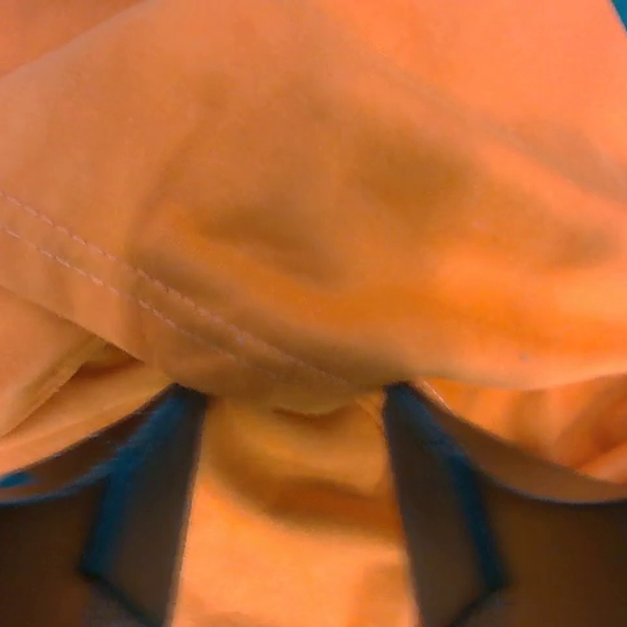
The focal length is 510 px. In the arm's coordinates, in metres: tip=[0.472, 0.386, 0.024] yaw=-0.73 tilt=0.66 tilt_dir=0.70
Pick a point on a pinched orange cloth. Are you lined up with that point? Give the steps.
Pinched orange cloth: pixel (284, 209)
Spot straight below the gripper: (290, 385)
Gap right in the picture ~ -0.002 m
Gap up in the picture ~ 0.050 m
Picture right, in the arm's axes = (cos(yaw), sin(yaw)) = (cos(-0.73), sin(-0.73)) = (0.745, -0.667)
Picture up, in the arm's axes = (-sin(yaw), cos(yaw)) = (0.667, 0.745)
Move = gap right * picture right + gap up * picture up = -0.002 * (0.745, -0.667) + 0.050 * (0.667, 0.745) = (0.032, 0.039) m
Target = tip + move = (0.472, 0.386) + (0.032, 0.039) = (0.504, 0.425) m
Length of the move = sqrt(0.032**2 + 0.039**2) = 0.050 m
Lined up (within 0.02 m)? 0.050 >= 0.02, so no
